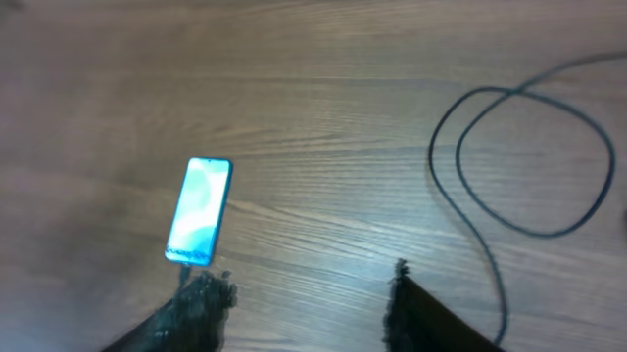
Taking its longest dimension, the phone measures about 16 cm.
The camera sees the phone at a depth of 46 cm.
